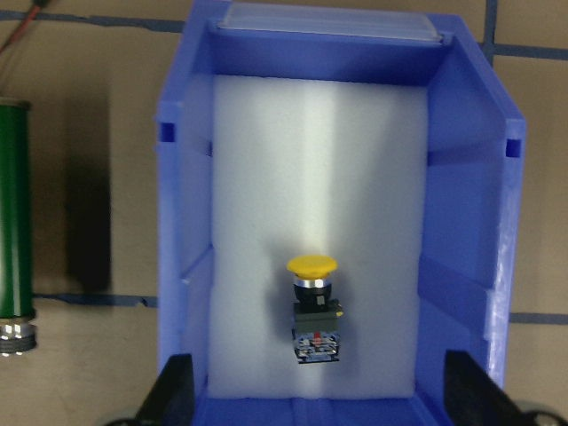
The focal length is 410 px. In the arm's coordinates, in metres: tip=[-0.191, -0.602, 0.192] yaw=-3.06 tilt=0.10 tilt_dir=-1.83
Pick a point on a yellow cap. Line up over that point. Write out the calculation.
Yellow cap: at (314, 266)
Spot straight below the gripper: (294, 284)
Offset right in the picture ≈ 0.016 m
Offset up in the picture ≈ 0.014 m
Picture right, in the arm's axes = (cos(yaw), sin(yaw)) = (cos(-3.06), sin(-3.06)) = (-0.997, -0.082)
Picture up, in the arm's axes = (-sin(yaw), cos(yaw)) = (0.082, -0.997)
Move = offset right × picture right + offset up × picture up = 0.016 × (-0.997, -0.082) + 0.014 × (0.082, -0.997) = (-0.015, -0.015) m
Target = tip + move = (-0.191, -0.602) + (-0.015, -0.015) = (-0.206, -0.617) m
Distance to move = √((-0.015)² + (-0.015)²) = 0.021 m
Lined up before moving (within 0.02 m)? 0.021 ≥ 0.02, so no
